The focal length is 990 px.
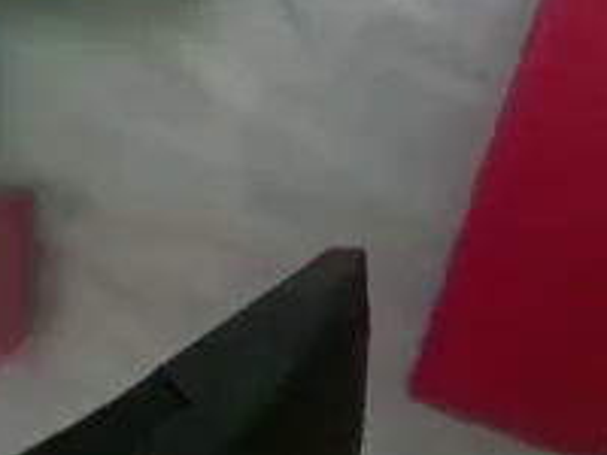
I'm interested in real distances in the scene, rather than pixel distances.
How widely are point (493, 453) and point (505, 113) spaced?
5.5 cm

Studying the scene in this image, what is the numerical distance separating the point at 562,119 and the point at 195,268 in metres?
0.064

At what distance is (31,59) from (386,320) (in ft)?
0.222

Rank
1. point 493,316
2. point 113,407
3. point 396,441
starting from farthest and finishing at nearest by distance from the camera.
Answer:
point 396,441, point 493,316, point 113,407

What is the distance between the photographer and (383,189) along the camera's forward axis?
14.7cm

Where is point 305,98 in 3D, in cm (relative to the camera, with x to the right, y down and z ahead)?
(0.1, -1.9, 14.7)

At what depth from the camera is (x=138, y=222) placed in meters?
0.159

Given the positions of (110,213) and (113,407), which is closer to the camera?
(113,407)

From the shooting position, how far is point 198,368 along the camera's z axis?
3.08 inches

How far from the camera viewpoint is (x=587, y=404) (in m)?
0.129

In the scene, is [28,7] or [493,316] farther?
[28,7]

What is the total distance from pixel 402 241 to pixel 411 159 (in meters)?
0.012

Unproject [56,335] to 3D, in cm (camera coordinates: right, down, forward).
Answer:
(-3.8, 1.6, 16.7)

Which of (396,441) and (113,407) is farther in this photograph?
(396,441)

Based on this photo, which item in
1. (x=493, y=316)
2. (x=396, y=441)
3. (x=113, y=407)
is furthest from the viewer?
(x=396, y=441)

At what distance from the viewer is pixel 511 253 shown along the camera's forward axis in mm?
128

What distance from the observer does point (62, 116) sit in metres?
0.159

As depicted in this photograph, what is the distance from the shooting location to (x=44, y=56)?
0.157m

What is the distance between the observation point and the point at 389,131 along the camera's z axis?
0.475 feet

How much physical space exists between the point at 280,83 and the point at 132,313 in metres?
0.044

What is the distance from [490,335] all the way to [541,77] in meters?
0.035

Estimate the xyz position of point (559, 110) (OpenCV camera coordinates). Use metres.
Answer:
(0.033, -0.015, 0.122)

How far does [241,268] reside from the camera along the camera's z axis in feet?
0.511
